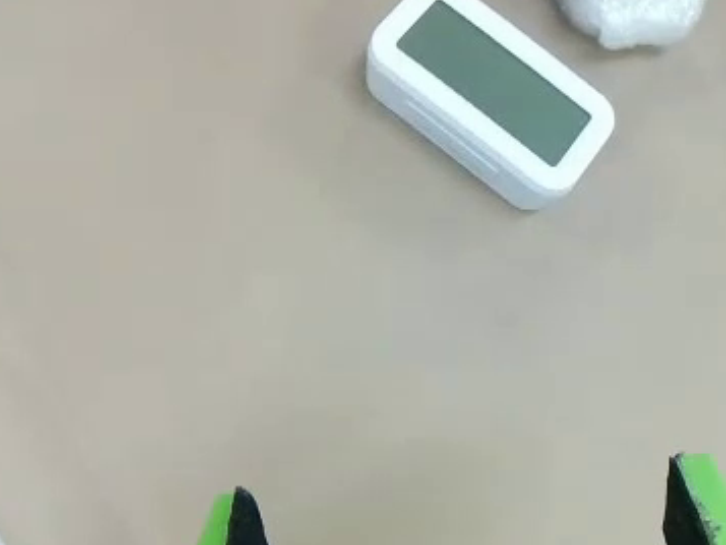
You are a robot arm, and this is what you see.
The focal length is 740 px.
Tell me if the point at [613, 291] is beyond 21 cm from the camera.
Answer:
yes
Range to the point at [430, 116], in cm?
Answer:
about 43.7 cm
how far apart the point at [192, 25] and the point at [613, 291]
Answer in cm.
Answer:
about 33.2 cm
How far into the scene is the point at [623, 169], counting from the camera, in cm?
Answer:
about 45.1 cm
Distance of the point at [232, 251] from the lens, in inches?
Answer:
about 17.6 in
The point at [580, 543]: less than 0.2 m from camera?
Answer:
no
